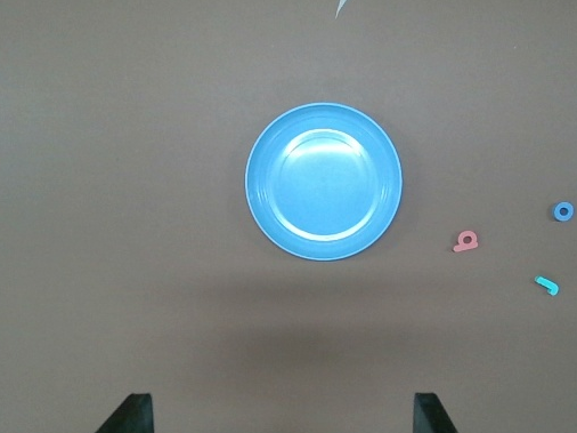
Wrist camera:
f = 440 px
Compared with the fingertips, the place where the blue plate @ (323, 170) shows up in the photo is higher.
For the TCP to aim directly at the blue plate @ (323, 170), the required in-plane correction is 2.3 cm to the right and 11.0 cm up.
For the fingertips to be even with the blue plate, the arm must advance 42.1 cm.
